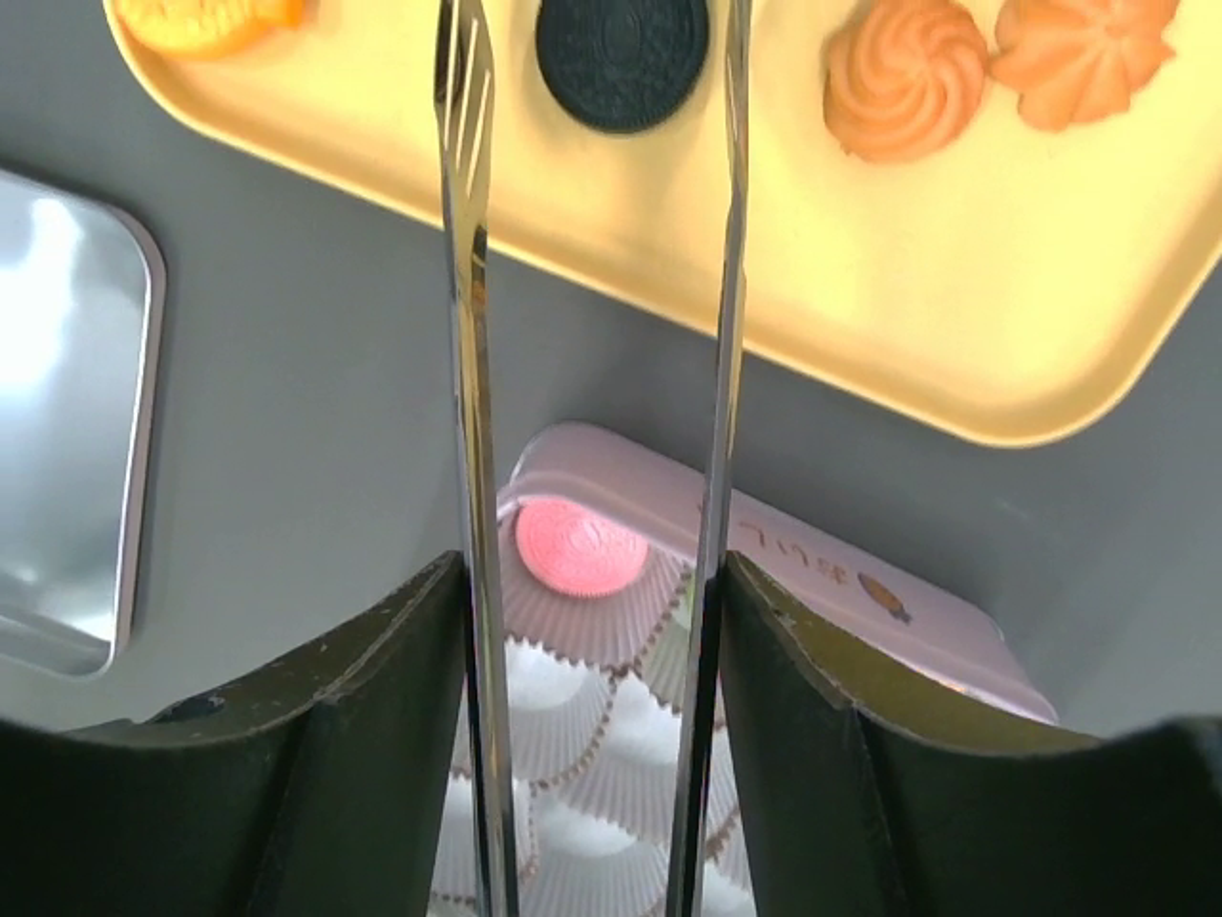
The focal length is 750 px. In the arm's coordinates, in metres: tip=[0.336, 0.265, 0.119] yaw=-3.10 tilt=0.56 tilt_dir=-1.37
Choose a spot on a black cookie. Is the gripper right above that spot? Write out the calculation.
Black cookie: at (621, 58)
Spot straight below the gripper: (625, 435)
Gap right in the picture ~ -0.002 m
Gap up in the picture ~ 0.105 m
Picture right, in the arm's axes = (cos(yaw), sin(yaw)) = (cos(-3.10), sin(-3.10)) = (-0.999, -0.042)
Picture up, in the arm's axes = (-sin(yaw), cos(yaw)) = (0.042, -0.999)
Move = gap right * picture right + gap up * picture up = -0.002 * (-0.999, -0.042) + 0.105 * (0.042, -0.999) = (0.006, -0.105) m
New position = tip + move = (0.336, 0.265) + (0.006, -0.105) = (0.342, 0.160) m
Length of the move = sqrt(0.006**2 + (-0.105)**2) = 0.105 m
Lined up (within 0.02 m)? 0.105 >= 0.02, so no
